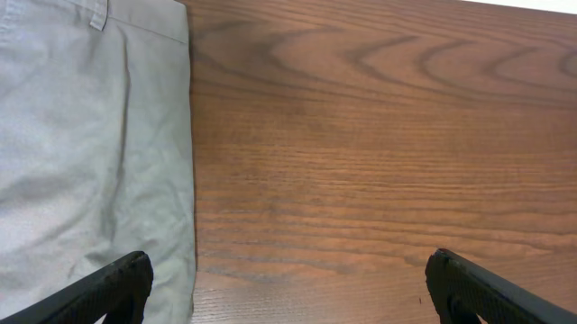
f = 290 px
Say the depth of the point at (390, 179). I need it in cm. 33.9 cm
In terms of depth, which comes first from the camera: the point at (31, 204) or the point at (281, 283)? the point at (31, 204)
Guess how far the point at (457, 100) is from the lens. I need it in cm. 38.0 cm
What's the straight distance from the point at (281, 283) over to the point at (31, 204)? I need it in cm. 22.0 cm
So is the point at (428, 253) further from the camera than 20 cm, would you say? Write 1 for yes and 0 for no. 1
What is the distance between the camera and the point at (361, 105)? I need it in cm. 34.9 cm
